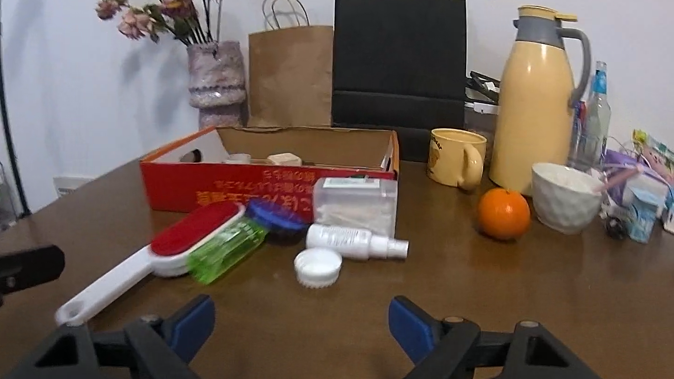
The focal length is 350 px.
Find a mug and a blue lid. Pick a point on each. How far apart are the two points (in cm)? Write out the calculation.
Mug: at (455, 153), depth ≈ 48.8 cm
Blue lid: at (272, 216), depth ≈ 33.6 cm
Offset in the image plane ≈ 28.0 cm
Depth offset = 48.8 - 33.6 = 15.2 cm
Total distance = √(offset in the image plane² + depth offset²) = √(28.0² + 15.2²) = 31.9 cm
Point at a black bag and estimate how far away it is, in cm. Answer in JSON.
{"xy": [398, 48], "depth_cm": 56.2}
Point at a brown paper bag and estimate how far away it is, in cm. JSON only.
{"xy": [290, 85], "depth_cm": 69.3}
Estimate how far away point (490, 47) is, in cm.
58.8
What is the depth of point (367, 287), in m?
0.294
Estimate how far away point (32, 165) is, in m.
1.210
